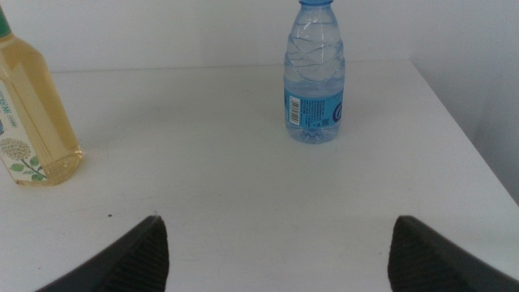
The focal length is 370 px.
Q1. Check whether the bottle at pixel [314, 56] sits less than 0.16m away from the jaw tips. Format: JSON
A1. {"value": false}

